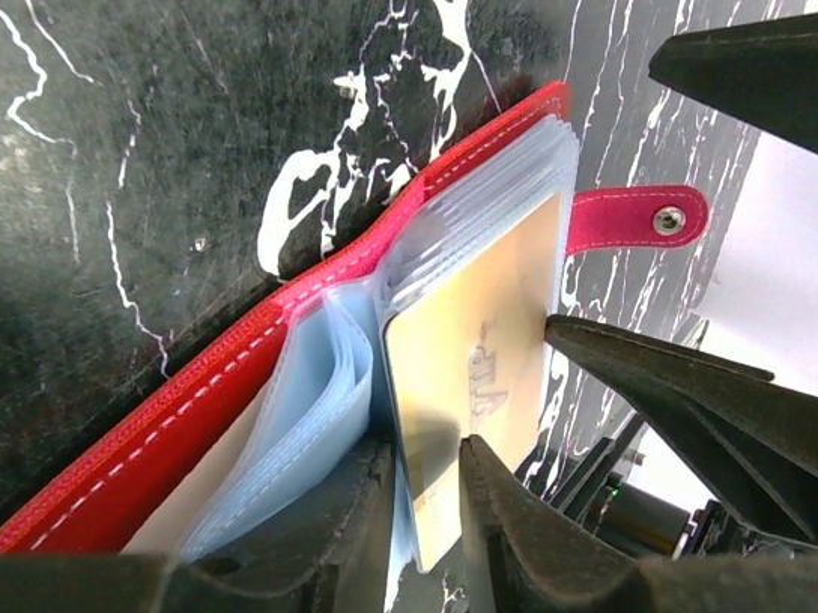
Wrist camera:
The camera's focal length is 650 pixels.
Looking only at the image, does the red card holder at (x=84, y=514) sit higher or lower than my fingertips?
Lower.

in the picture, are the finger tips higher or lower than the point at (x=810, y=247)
Lower.

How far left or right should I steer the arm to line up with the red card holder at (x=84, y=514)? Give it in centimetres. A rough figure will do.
Left: 4 cm.

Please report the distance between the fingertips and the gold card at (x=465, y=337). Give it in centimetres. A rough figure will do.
3 cm.

